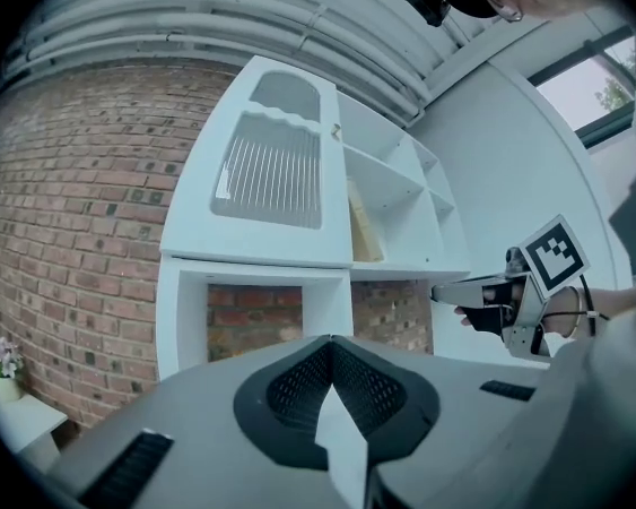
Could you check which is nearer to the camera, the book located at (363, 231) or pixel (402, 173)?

The book located at (363, 231).

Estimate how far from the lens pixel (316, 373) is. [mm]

I'd say 88 millimetres.

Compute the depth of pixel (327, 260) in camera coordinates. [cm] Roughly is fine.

Its depth is about 28 centimetres.

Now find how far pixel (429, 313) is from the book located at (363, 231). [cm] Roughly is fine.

Roughly 86 centimetres.

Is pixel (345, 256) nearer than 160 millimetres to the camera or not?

Nope

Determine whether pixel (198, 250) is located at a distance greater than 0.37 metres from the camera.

Nope

